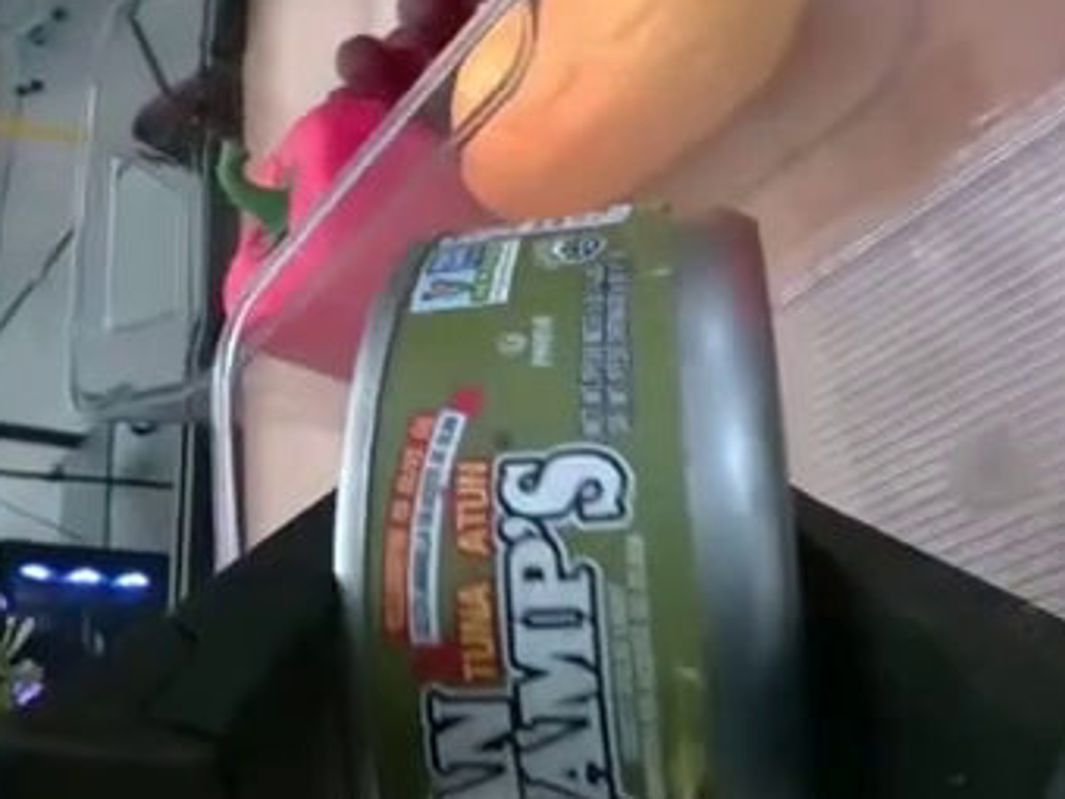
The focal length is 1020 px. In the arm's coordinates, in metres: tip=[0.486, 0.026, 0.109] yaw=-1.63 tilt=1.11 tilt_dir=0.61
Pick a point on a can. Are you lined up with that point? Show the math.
Can: pixel (565, 562)
Going straight down, the gripper lands at: (1043, 621)
Gap right in the image ≈ 0.022 m, ignoring height (the point only appears left of the landing spot because of the viewpoint)
Gap up in the image ≈ -0.012 m, ignoring height (the point only appears above the landing spot because of the viewpoint)
Image right, in the arm's axes = (cos(yaw), sin(yaw)) = (cos(-1.63), sin(-1.63)) = (-0.059, -0.998)
Image up, in the arm's axes = (-sin(yaw), cos(yaw)) = (0.998, -0.059)
Move = gap right * image right + gap up * image up = 0.022 * (-0.059, -0.998) + (-0.012) * (0.998, -0.059) = (-0.013, -0.021) m
Target = tip + move = (0.486, 0.026) + (-0.013, -0.021) = (0.473, 0.005) m
Distance to move = sqrt((-0.013)^2 + (-0.021)^2) = 0.025 m
Lined up (within 0.02 m)? 0.025 >= 0.02, so no
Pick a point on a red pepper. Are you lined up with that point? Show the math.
Red pepper: pixel (405, 205)
Going straight down, the gripper lands at: (1043, 621)
Gap right in the image ≈ -0.106 m
Gap up in the image ≈ 0.111 m
Image right, in the arm's axes = (cos(yaw), sin(yaw)) = (cos(-1.63), sin(-1.63)) = (-0.059, -0.998)
Image up, in the arm's axes = (-sin(yaw), cos(yaw)) = (0.998, -0.059)
Move = gap right * image right + gap up * image up = -0.106 * (-0.059, -0.998) + 0.111 * (0.998, -0.059) = (0.117, 0.099) m
Target = tip + move = (0.486, 0.026) + (0.117, 0.099) = (0.603, 0.125) m
Distance to move = sqrt(0.117^2 + 0.099^2) = 0.153 m
Lined up (within 0.02 m)? 0.153 >= 0.02, so no
